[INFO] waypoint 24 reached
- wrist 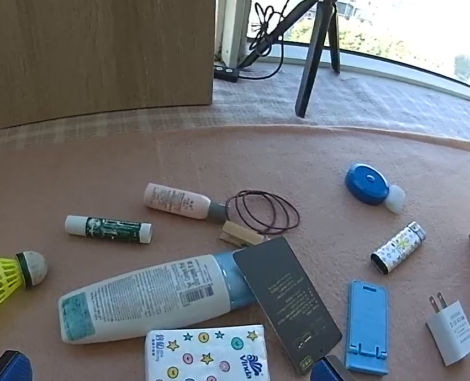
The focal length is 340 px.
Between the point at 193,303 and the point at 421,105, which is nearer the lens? the point at 193,303
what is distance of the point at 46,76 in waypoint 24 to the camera around 32.7 cm
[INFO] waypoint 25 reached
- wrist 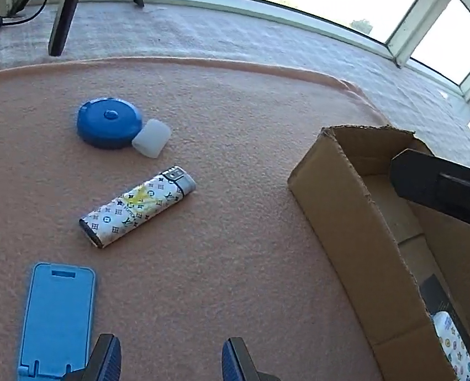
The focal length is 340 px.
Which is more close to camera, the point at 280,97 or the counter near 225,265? the counter near 225,265
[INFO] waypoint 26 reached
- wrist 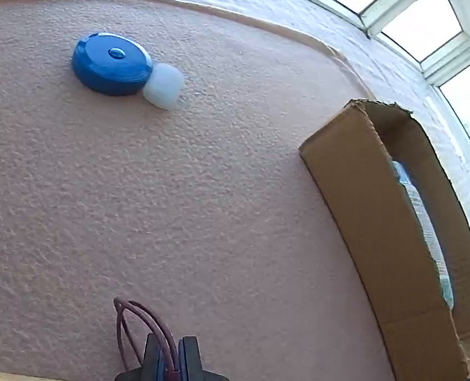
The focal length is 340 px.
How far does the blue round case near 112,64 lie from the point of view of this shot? around 18.1 cm
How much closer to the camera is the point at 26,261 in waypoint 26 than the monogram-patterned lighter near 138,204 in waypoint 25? 8.7 cm
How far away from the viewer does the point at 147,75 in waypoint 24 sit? around 36.7 cm
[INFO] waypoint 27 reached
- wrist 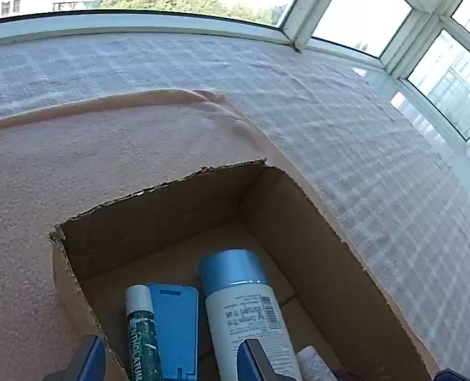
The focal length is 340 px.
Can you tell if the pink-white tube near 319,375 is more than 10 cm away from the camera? yep
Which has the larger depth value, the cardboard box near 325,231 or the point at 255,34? the point at 255,34
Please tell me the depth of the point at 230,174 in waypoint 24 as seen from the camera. around 33.0 cm
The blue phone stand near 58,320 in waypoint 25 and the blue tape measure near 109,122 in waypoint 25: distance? around 14.7 cm
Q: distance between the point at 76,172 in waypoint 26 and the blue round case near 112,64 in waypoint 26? around 7.4 cm
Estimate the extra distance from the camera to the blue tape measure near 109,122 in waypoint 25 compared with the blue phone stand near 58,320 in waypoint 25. around 8.9 cm
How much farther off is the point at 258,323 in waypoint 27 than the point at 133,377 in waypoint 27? around 2.9 cm
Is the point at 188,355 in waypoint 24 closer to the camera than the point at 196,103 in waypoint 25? yep
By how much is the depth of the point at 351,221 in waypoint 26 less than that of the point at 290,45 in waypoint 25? 28.7 cm
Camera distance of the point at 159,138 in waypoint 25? around 24.7 cm
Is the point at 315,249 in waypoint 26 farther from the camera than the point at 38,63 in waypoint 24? nope
